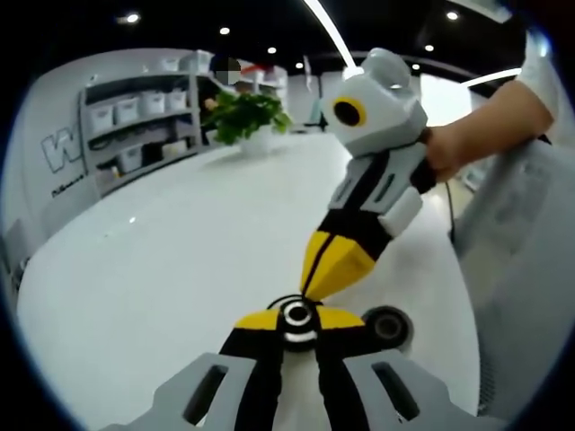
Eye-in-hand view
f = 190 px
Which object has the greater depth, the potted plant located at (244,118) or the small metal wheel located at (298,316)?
The potted plant
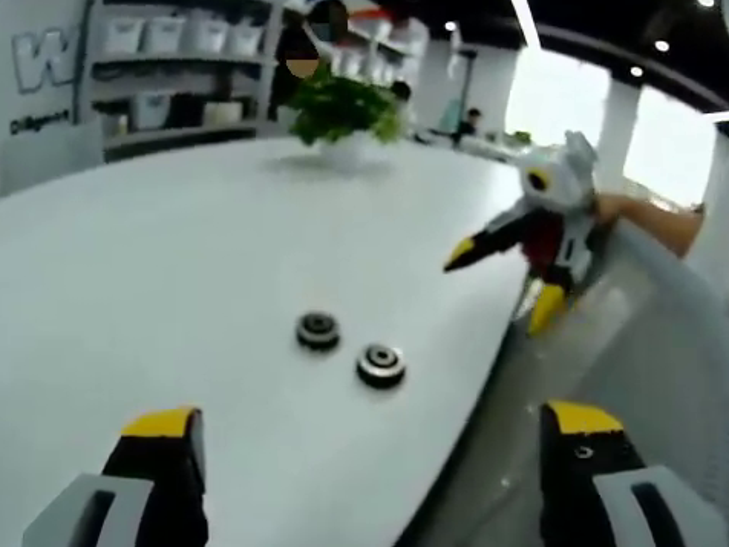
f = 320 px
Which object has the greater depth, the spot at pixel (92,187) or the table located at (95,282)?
The spot at pixel (92,187)
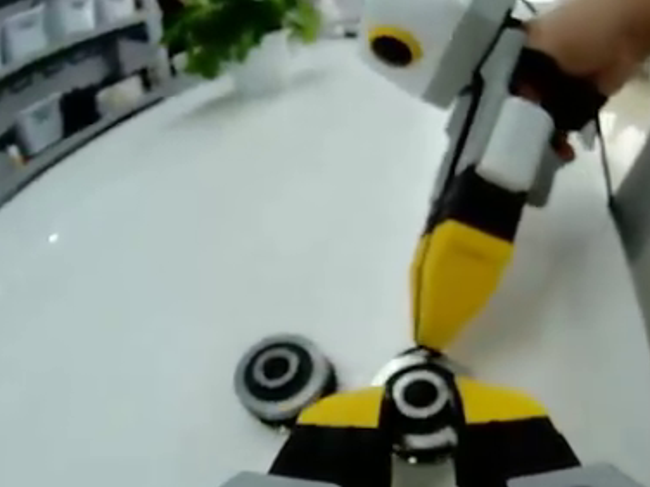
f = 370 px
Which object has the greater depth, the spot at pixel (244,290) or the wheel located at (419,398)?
The spot at pixel (244,290)
